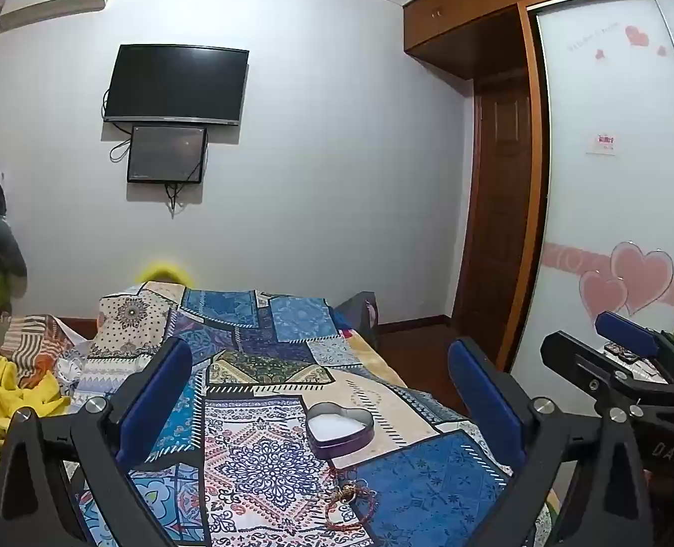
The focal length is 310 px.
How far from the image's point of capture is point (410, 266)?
2151mm

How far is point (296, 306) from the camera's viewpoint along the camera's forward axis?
1.012 m

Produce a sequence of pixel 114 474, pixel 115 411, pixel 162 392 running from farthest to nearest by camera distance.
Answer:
1. pixel 162 392
2. pixel 115 411
3. pixel 114 474

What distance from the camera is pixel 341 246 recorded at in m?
1.858

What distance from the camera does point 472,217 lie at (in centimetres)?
213.2

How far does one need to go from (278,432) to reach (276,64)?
5.633ft

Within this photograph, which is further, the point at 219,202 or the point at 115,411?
the point at 219,202

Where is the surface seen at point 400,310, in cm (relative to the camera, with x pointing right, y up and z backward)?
(46.4, -27.3, -221.9)

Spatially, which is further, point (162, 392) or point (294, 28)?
point (294, 28)

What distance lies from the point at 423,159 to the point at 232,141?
4.174 ft

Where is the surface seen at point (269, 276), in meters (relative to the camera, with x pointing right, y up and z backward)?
(-0.378, -0.016, -1.706)

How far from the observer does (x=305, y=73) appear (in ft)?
4.845

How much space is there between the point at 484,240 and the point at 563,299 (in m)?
1.099

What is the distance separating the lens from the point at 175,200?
1373 mm

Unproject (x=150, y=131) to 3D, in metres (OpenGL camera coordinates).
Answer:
(-0.889, 0.670, -1.159)

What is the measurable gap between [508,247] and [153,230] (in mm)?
2141

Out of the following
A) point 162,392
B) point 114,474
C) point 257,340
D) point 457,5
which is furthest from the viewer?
point 457,5

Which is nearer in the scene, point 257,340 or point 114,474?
point 114,474

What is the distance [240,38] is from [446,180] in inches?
66.60

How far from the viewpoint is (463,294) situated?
7.376 ft

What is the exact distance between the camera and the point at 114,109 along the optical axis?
104.2 centimetres

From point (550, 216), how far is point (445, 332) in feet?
4.589

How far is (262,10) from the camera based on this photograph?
1.250 metres
